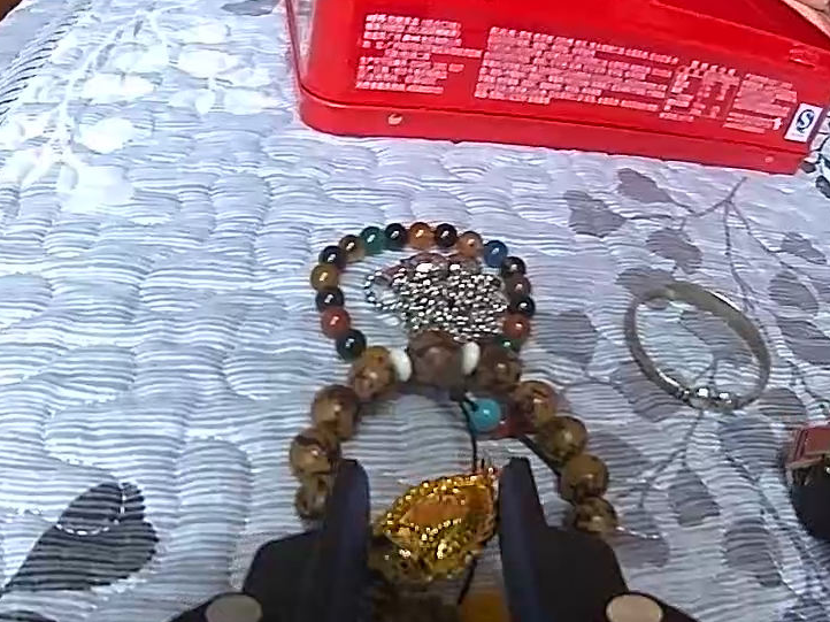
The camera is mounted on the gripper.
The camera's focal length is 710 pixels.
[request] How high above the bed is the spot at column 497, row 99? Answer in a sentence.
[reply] Relative to the bed, the height of the spot at column 497, row 99 is 0.8 inches.
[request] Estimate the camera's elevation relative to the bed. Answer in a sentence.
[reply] The camera is 5.2 inches above the bed.
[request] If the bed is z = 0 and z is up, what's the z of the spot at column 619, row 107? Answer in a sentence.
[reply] Measured up from the bed, the spot at column 619, row 107 is at 0.9 inches.
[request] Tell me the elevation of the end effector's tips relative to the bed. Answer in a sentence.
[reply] To bring its tips level with the bed, the hand must descend 0.7 inches.
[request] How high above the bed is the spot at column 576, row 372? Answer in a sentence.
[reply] Relative to the bed, the height of the spot at column 576, row 372 is 0.0 inches.
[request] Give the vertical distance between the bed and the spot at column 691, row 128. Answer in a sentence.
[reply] Measured up from the bed, the spot at column 691, row 128 is at 0.7 inches.
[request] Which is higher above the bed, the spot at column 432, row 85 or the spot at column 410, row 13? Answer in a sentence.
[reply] The one that's higher is the spot at column 410, row 13.
